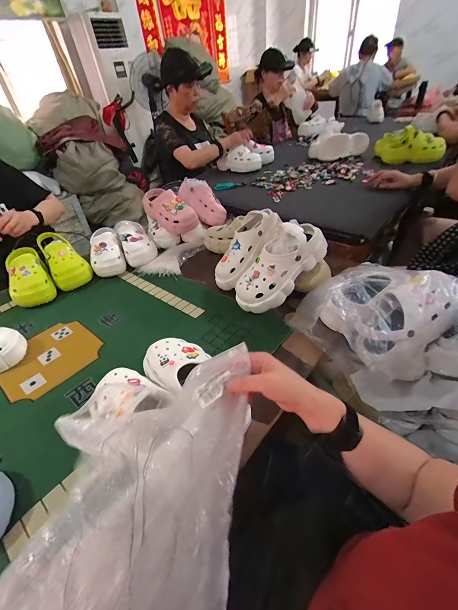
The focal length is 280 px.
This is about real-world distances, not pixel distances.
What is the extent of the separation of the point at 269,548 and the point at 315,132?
7.881 ft

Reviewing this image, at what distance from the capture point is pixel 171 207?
1.006 metres

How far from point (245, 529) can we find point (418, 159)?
1.808m

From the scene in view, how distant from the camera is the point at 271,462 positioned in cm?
50.6

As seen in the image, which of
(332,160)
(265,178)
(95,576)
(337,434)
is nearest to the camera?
(95,576)

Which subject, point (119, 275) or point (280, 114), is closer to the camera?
point (119, 275)

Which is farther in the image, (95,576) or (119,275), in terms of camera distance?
(119,275)

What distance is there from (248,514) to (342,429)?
0.239m

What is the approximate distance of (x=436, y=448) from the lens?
62.2cm

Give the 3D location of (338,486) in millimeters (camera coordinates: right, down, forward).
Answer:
(190, 315, 478)

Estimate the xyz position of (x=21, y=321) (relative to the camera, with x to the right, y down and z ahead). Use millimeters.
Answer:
(-612, 48, 815)

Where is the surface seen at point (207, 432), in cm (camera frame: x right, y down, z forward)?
(-2.8, 16.5, 35.7)

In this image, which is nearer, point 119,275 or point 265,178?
point 119,275

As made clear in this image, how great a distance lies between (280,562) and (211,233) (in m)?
0.903

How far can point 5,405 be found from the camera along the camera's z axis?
23.03 inches

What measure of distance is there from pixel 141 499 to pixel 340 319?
431 millimetres

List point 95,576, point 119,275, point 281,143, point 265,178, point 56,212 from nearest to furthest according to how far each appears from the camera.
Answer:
1. point 95,576
2. point 119,275
3. point 56,212
4. point 265,178
5. point 281,143

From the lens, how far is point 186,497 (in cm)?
32.5

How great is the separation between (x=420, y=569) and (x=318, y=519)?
0.869 feet

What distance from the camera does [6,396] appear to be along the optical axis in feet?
1.975

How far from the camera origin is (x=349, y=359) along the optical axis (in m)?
0.717

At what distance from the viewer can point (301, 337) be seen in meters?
0.667

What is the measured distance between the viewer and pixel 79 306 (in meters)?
0.859
